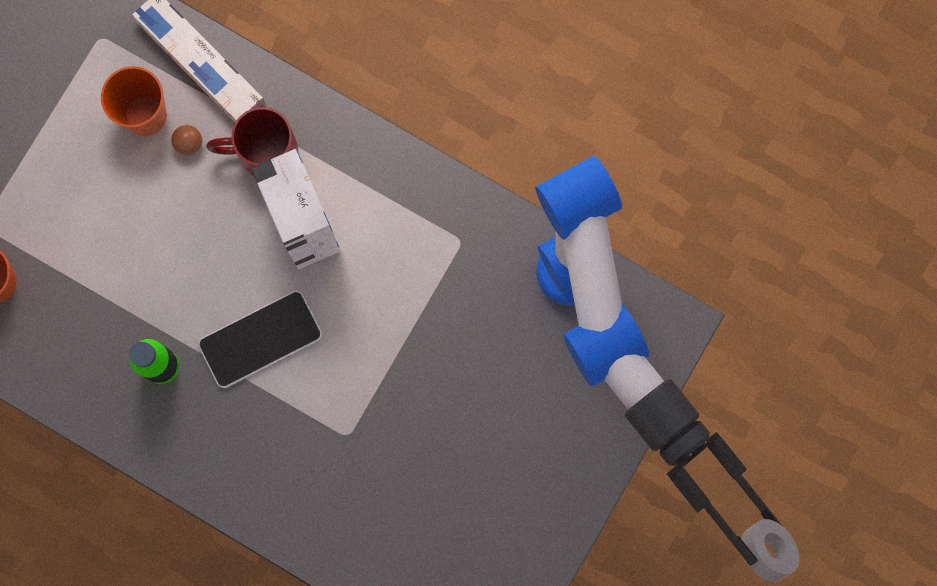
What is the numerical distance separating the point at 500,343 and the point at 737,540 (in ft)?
1.638

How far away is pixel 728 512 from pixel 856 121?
691 millimetres

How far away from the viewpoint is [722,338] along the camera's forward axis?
2.869 meters

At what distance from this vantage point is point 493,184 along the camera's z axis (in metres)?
2.257

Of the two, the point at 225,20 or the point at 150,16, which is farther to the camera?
the point at 225,20

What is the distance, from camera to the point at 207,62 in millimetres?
2241

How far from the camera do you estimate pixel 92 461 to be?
2.839 metres

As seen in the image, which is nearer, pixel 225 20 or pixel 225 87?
pixel 225 87

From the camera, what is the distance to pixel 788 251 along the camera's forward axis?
9.484 ft

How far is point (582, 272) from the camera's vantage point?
186.4cm

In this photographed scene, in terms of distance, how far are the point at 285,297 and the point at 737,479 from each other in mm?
652

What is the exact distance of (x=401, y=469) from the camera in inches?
86.67

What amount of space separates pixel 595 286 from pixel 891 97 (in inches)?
49.37

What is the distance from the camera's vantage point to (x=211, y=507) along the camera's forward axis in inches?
86.40

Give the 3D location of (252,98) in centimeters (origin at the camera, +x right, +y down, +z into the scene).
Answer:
(-27.7, -24.9, 223.4)

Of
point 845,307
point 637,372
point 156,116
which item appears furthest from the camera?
point 845,307

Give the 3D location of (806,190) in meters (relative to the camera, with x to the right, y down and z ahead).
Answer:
(0.564, -0.171, 2.906)
